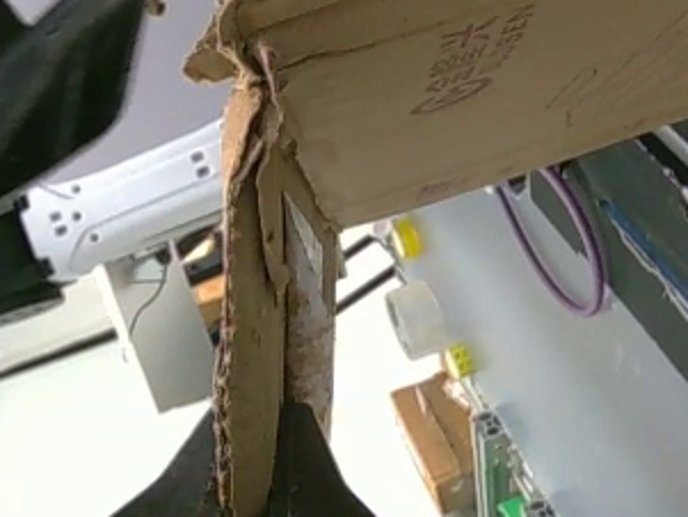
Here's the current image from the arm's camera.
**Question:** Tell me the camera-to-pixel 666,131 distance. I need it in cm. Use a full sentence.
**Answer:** From the lens, pixel 666,131 is about 46.1 centimeters away.

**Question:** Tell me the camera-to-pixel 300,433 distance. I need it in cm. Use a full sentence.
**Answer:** From the lens, pixel 300,433 is about 12.3 centimeters away.

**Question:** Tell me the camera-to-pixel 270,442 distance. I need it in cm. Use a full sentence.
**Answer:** From the lens, pixel 270,442 is about 11.6 centimeters away.

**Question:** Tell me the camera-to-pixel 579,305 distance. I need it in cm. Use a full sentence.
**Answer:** From the lens, pixel 579,305 is about 63.6 centimeters away.

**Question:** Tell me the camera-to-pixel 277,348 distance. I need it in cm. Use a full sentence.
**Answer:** From the lens, pixel 277,348 is about 12.0 centimeters away.

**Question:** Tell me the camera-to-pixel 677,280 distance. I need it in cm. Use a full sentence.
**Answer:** From the lens, pixel 677,280 is about 49.0 centimeters away.

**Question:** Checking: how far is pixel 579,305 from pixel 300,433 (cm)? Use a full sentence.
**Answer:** The 3D distance between pixel 579,305 and pixel 300,433 comes to 54.0 centimeters.

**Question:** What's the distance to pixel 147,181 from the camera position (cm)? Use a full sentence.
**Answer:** The depth of pixel 147,181 is 59.1 centimeters.

